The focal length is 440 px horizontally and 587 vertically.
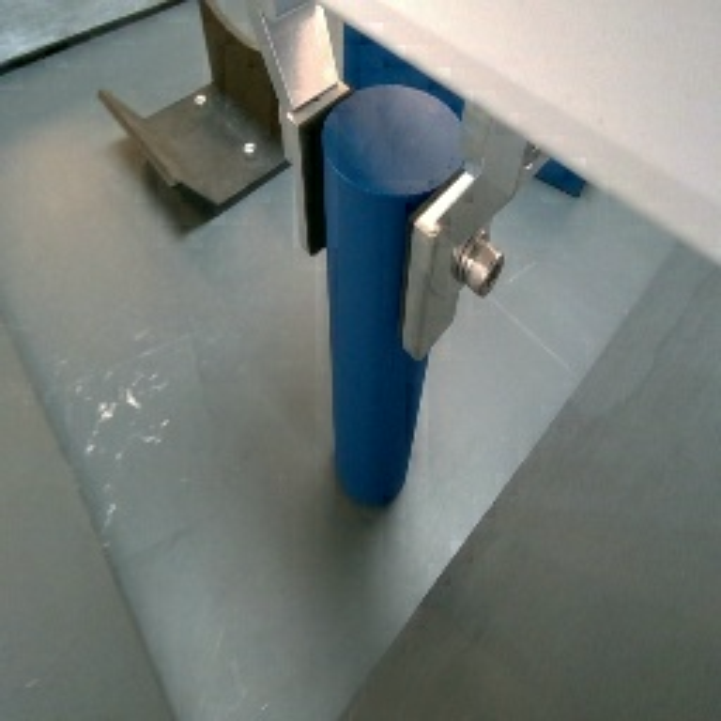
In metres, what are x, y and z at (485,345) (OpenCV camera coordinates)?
(0.085, -0.007, 0.281)

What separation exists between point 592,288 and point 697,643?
21.6 cm

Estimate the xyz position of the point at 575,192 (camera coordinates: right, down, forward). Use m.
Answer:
(0.178, -0.100, 0.347)

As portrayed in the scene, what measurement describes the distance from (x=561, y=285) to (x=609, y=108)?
26.7 centimetres

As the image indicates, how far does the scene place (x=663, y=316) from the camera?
25.7cm

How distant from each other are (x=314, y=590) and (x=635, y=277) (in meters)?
0.272

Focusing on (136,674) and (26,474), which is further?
(26,474)

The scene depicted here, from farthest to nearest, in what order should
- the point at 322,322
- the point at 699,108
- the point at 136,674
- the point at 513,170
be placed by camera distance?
the point at 322,322 > the point at 136,674 > the point at 513,170 > the point at 699,108

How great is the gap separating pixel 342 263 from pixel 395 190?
28mm

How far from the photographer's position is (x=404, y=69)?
37.9 centimetres

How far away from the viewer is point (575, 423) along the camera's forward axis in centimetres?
23.1

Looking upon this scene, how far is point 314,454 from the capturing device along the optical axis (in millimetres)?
245

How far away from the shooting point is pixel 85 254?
0.314 metres

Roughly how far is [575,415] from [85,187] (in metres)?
0.375

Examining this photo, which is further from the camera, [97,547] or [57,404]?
[57,404]

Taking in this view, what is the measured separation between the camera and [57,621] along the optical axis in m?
0.179

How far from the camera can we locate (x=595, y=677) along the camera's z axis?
13.3 cm

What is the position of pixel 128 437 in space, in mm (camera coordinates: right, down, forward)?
(-127, 33, 248)

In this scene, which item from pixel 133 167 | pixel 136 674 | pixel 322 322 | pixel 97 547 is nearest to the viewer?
pixel 136 674

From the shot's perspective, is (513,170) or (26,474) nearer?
(513,170)

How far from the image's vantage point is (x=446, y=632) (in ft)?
0.592

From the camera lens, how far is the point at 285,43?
0.403 ft
